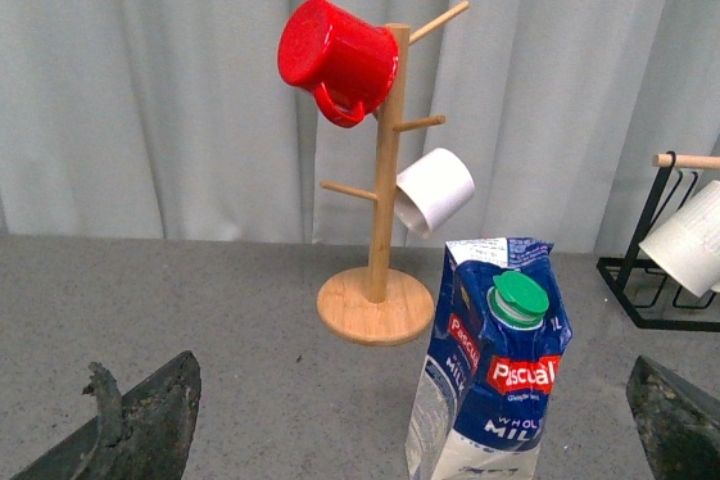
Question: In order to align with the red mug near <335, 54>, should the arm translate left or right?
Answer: left

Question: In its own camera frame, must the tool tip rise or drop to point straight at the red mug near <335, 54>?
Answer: up

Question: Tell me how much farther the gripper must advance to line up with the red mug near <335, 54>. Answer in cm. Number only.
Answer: 32.2

